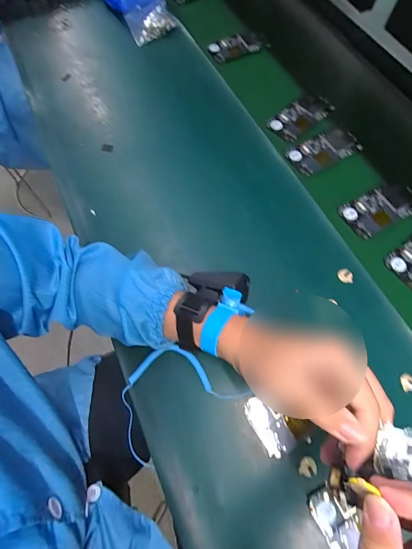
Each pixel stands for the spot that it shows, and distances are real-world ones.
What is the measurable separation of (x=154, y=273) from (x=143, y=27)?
2.006 feet

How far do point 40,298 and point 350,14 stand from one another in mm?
744

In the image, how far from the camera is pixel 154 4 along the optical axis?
67.0cm

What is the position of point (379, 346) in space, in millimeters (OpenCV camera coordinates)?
(226, 94, 399)

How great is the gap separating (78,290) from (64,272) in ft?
0.089

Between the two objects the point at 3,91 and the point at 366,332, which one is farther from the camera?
the point at 3,91

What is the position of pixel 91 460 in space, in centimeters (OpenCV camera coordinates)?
(-17.8, 29.0, 47.9)

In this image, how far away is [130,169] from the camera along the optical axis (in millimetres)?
574

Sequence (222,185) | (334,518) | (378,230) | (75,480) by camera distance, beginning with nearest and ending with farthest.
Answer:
(334,518) < (75,480) < (378,230) < (222,185)

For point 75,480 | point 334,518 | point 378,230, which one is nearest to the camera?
point 334,518

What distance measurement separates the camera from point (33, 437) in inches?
12.02

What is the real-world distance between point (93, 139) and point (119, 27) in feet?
1.047

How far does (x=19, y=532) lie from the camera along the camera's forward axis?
9.21 inches

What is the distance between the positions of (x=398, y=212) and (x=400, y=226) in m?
0.025

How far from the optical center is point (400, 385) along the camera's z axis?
379 mm

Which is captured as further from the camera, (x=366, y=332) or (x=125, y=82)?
(x=125, y=82)

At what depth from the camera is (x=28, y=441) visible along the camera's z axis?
29.4 centimetres

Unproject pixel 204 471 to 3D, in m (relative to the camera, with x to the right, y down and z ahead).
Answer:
(-0.002, 0.229, 0.358)

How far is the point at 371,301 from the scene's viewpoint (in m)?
0.408

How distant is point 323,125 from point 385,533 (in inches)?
22.34

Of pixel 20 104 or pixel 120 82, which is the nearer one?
pixel 120 82

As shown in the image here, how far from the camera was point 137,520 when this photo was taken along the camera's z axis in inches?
18.41

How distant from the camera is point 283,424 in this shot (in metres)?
0.361
